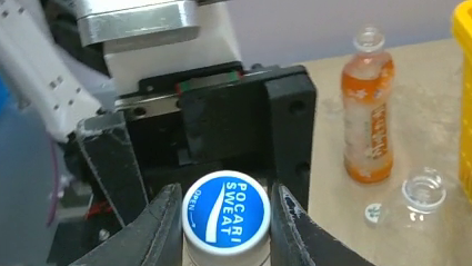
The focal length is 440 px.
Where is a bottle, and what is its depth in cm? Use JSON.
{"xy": [368, 75], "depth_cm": 46.9}
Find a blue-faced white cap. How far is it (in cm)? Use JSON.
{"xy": [227, 205], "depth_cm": 13.0}
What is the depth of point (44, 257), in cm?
60.2
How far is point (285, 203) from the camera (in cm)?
12.0
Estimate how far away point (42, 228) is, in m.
0.64
